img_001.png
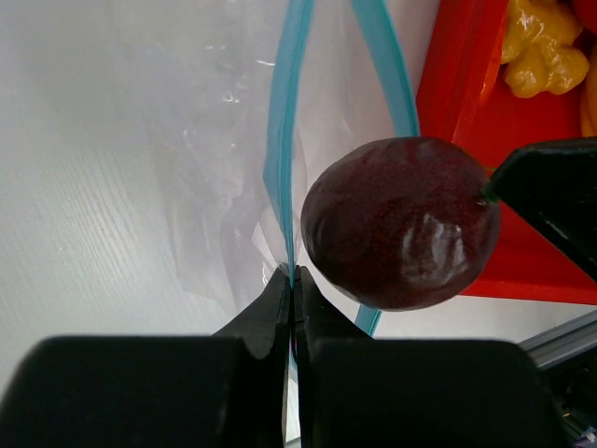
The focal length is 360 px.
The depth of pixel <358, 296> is 0.117 m.
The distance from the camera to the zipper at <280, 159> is 0.266 m.
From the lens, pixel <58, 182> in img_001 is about 0.230 m away.
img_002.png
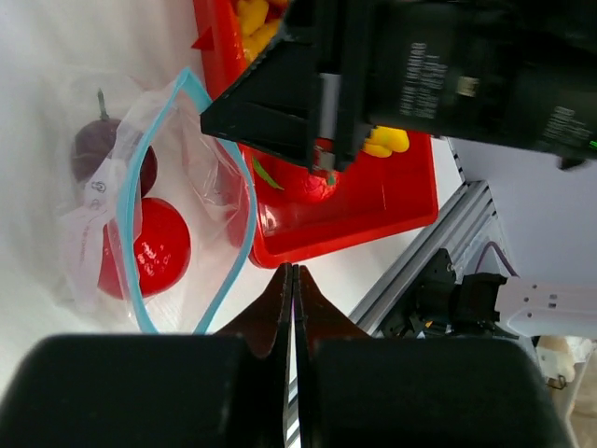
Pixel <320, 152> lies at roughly 0.175 m from the camera.
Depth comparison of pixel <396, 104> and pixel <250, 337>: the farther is pixel <396, 104>.
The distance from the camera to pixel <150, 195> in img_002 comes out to 0.336 m.
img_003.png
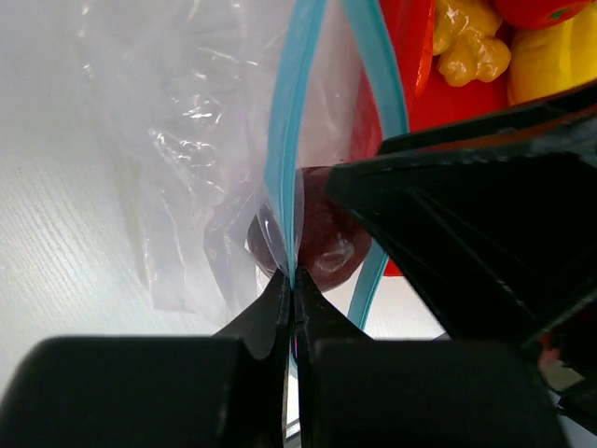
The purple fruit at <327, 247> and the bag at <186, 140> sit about 0.152 m from each other.
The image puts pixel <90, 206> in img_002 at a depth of 0.230 m.
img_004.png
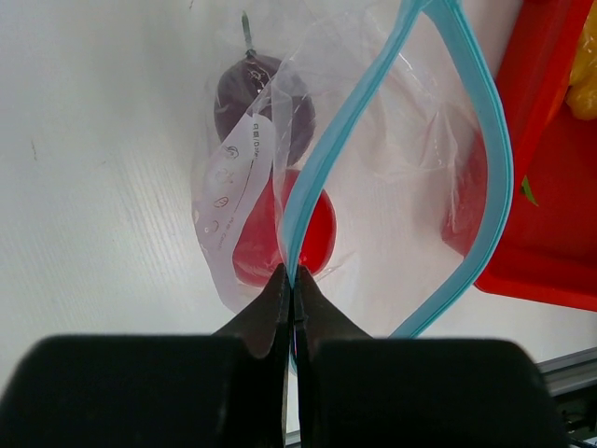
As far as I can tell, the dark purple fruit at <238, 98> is 0.262 m from the camera.
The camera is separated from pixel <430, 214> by 0.329 m.
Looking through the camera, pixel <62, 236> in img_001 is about 0.238 m away.
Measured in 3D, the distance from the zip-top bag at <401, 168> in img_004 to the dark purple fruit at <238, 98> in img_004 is 0.147 m.
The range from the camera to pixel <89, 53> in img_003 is 0.218 m.
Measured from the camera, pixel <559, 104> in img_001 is 0.323 m away.
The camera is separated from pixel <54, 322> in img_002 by 0.288 m.
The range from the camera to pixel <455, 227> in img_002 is 0.662 m.
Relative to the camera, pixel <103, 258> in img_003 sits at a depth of 0.248 m.
